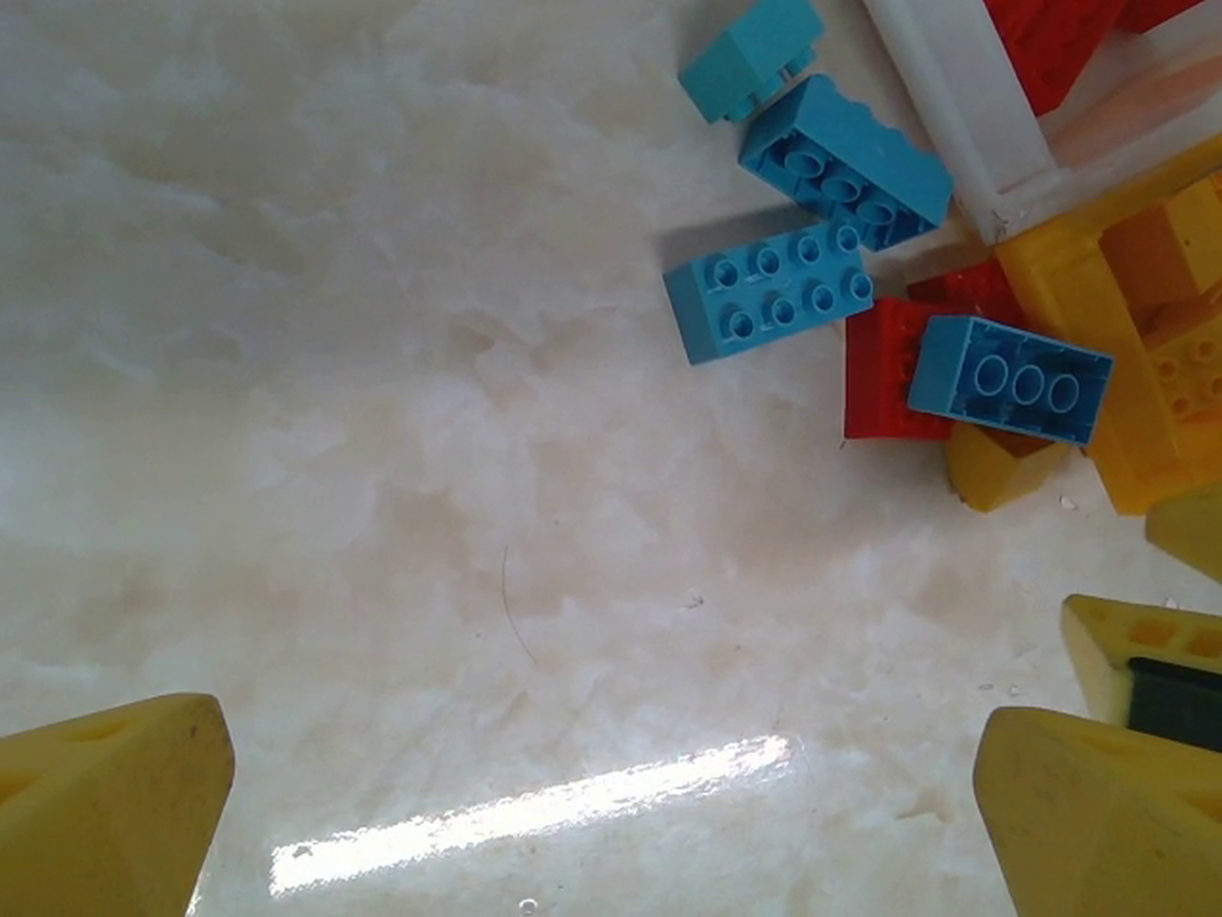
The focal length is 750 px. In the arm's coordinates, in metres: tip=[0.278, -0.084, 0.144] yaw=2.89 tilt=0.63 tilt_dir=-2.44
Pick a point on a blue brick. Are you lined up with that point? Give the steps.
Blue brick: at (821, 148)
Going straight down, the gripper lands at: (422, 603)
Gap right in the image ≈ 0.115 m
Gap up in the image ≈ 0.141 m
Image right, in the arm's axes = (cos(yaw), sin(yaw)) = (cos(2.89), sin(2.89)) = (-0.969, 0.249)
Image up, in the arm's axes = (-sin(yaw), cos(yaw)) = (-0.249, -0.969)
Move = gap right × image right + gap up × image up = 0.115 × (-0.969, 0.249) + 0.141 × (-0.249, -0.969) = (-0.147, -0.108) m
Goal = tip + move = (0.278, -0.084) + (-0.147, -0.108) = (0.131, -0.192) m
Distance to move = √((-0.147)² + (-0.108)²) = 0.182 m
Lined up (within 0.02 m)? 0.182 ≥ 0.02, so no
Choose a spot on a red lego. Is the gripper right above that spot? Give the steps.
Red lego: at (1051, 37)
Going straight down, the gripper lands at: (422, 603)
Gap right in the image ≈ 0.223 m
Gap up in the image ≈ 0.205 m
Image right, in the arm's axes = (cos(yaw), sin(yaw)) = (cos(2.89), sin(2.89)) = (-0.969, 0.249)
Image up, in the arm's axes = (-sin(yaw), cos(yaw)) = (-0.249, -0.969)
Move = gap right × image right + gap up × image up = 0.223 × (-0.969, 0.249) + 0.205 × (-0.249, -0.969) = (-0.267, -0.143) m
Goal = tip + move = (0.278, -0.084) + (-0.267, -0.143) = (0.011, -0.227) m
Distance to move = √((-0.267)² + (-0.143)²) = 0.303 m
Lined up (within 0.02 m)? 0.303 ≥ 0.02, so no
